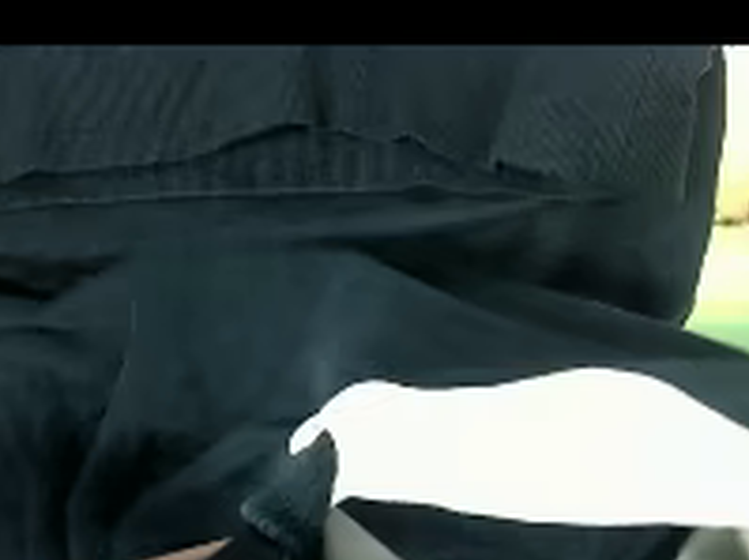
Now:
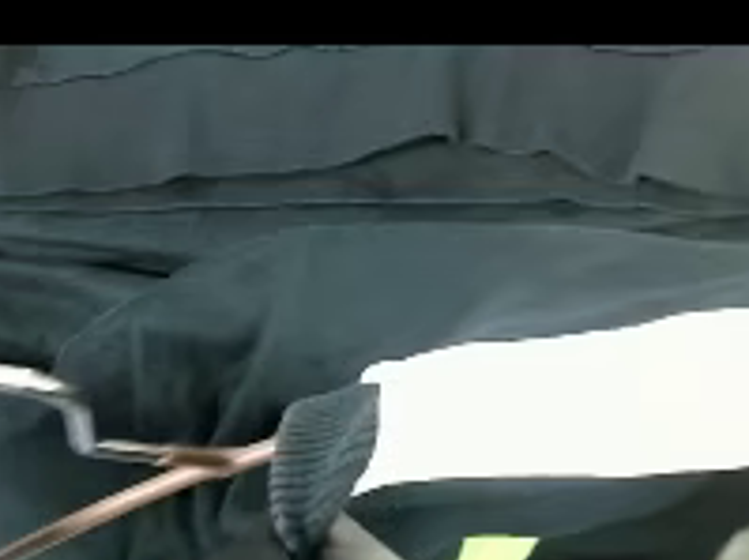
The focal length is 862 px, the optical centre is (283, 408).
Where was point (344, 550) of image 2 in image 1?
on the gripper
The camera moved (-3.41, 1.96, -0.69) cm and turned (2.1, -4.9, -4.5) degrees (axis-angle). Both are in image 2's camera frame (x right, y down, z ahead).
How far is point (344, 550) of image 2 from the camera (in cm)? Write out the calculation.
Match in image 1: it moves with the camera, so can't triangulate
Estimated depth ≈ 14.0 cm
